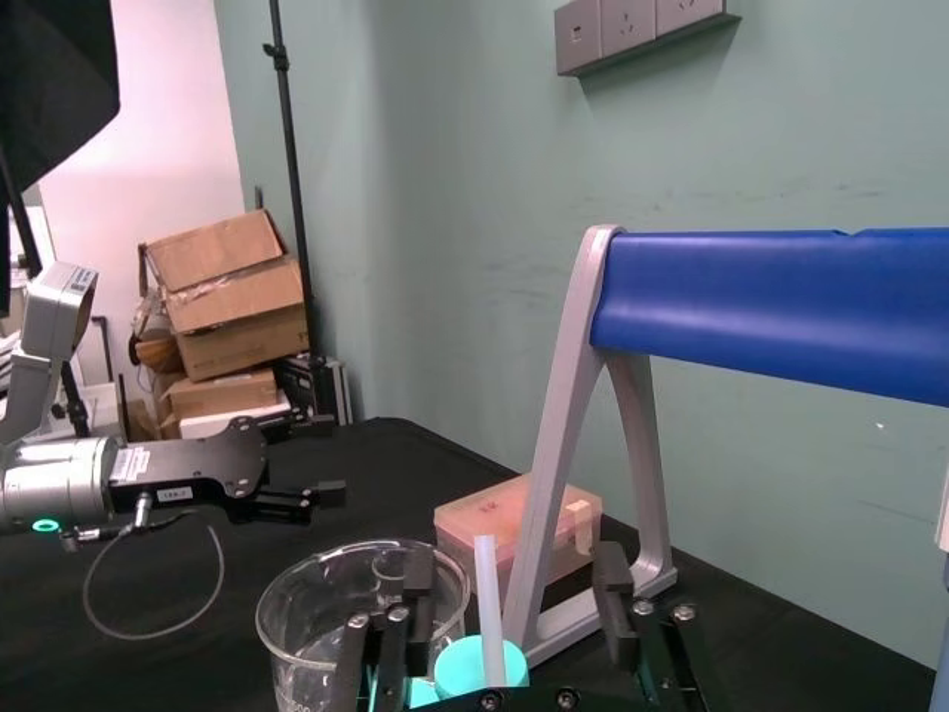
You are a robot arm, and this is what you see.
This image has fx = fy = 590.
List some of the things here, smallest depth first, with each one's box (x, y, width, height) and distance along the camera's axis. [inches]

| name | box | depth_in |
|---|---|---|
| turquoise cup with straw | [434, 535, 95, 165] | 8.3 |
| blue and white rack | [504, 225, 445, 440] | 9.4 |
| clear glass beaker | [255, 540, 215, 172] | 11.3 |
| cardboard box | [434, 473, 168, 128] | 18.6 |
| black light stand | [0, 144, 90, 294] | 40.0 |
| black softbox | [0, 0, 119, 255] | 41.4 |
| cardboard box | [163, 368, 114, 52] | 65.7 |
| cardboard box | [145, 209, 140, 82] | 66.3 |
| cardboard box | [178, 304, 130, 77] | 69.9 |

